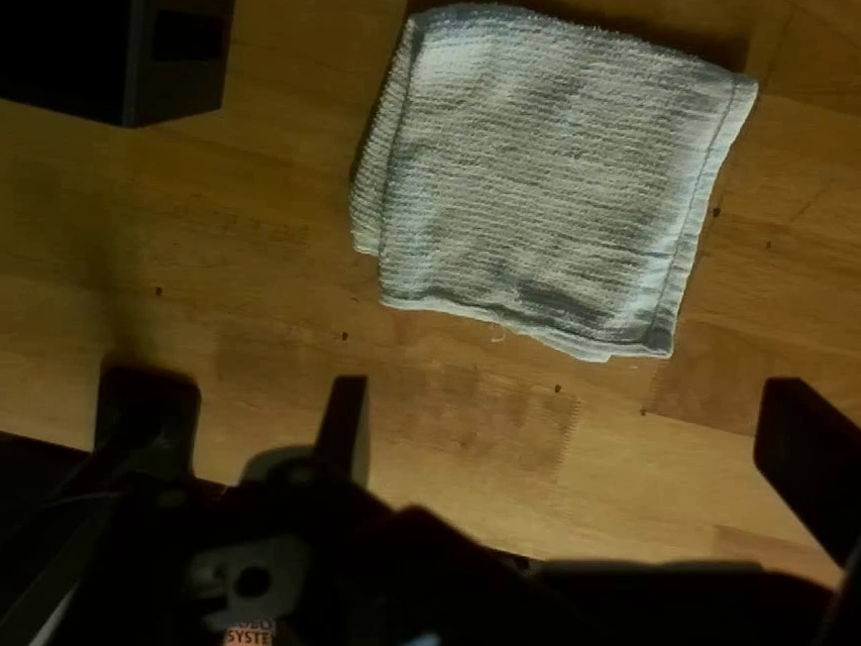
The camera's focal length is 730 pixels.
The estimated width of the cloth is 0.229 m.
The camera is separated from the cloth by 0.472 m.
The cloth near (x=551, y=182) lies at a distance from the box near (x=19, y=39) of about 0.318 m.
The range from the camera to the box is 0.394 m.
